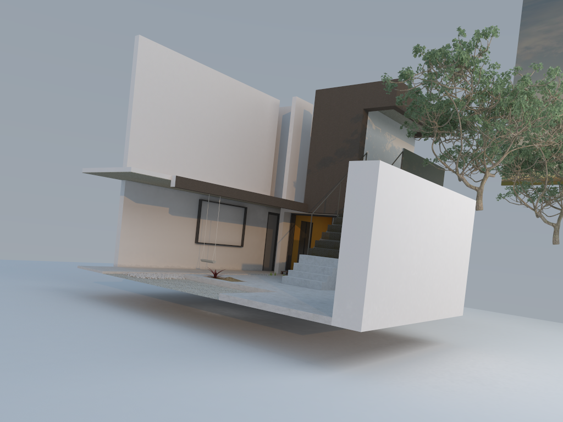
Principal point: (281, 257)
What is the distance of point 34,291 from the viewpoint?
445 inches

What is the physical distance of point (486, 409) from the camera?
5.89m

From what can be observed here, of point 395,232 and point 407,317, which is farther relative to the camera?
point 407,317

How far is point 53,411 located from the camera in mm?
4444

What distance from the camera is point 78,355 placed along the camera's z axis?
635 centimetres

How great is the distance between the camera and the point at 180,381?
5730mm

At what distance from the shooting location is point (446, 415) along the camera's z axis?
18.0ft

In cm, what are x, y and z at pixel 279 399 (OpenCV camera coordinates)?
(-2, 160, 545)

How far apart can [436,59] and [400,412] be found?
7.11m

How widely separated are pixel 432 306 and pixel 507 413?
2.99m

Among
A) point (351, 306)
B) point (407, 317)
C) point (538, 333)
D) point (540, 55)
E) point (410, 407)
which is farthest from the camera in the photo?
point (540, 55)

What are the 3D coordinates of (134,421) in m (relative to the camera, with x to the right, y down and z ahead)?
(-1.33, 1.50, 4.40)

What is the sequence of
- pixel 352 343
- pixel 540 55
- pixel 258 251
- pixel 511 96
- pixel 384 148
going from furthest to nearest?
1. pixel 540 55
2. pixel 258 251
3. pixel 384 148
4. pixel 511 96
5. pixel 352 343

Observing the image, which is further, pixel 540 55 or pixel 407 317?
pixel 540 55

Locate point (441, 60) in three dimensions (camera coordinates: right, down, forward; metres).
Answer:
(3.28, -4.04, 9.96)

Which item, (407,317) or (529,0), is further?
(529,0)

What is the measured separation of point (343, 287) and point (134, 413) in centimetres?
338

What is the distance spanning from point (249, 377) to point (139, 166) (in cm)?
802

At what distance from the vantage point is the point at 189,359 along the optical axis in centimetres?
673

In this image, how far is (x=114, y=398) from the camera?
4942 millimetres

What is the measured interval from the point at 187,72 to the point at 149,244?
4834 millimetres

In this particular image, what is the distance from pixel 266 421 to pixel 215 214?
1043 centimetres

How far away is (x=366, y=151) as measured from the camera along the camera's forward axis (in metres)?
14.2
